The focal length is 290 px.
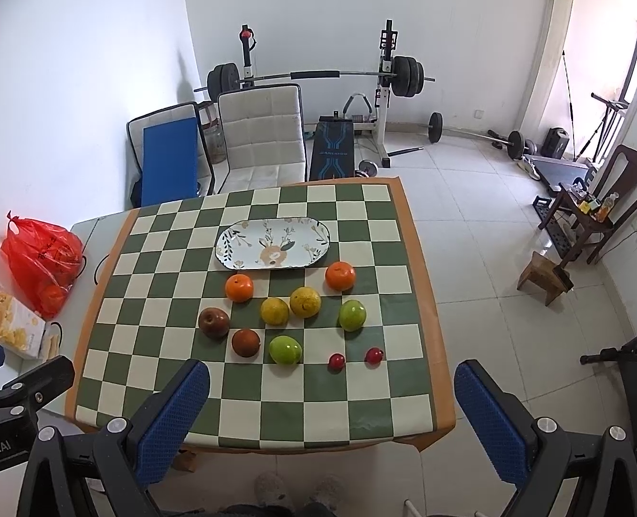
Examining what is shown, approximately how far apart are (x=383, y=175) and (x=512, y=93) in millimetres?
1683

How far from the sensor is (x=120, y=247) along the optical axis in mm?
743

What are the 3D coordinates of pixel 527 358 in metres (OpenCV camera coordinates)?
(1.059, 0.493, 1.155)

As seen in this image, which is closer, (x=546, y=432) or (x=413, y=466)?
(x=546, y=432)

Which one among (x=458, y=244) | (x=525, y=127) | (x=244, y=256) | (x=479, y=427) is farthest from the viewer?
(x=525, y=127)

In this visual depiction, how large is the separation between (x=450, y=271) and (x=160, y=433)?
5.353 ft

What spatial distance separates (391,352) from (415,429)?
0.16 meters

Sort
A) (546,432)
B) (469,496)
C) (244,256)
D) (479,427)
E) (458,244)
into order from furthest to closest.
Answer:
(458,244) > (469,496) > (244,256) > (479,427) > (546,432)

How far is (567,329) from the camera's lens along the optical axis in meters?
1.22

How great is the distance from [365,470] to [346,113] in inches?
96.54

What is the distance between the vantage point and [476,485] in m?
0.81

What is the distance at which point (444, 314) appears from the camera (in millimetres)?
1352

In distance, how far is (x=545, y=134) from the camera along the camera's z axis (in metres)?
2.21

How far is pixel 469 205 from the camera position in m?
1.84

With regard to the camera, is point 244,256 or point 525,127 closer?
point 244,256

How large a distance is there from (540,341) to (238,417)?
1.53 metres

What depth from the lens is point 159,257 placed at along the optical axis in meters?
0.71

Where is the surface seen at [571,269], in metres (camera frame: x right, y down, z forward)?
(1.738, 0.040, 1.475)

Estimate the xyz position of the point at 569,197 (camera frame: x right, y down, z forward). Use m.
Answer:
(1.573, -0.424, 1.329)

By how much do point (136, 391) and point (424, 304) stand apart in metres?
0.65

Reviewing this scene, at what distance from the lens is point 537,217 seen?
1.78 m

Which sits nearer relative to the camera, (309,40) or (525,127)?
(309,40)

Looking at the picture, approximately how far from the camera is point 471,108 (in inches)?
87.63
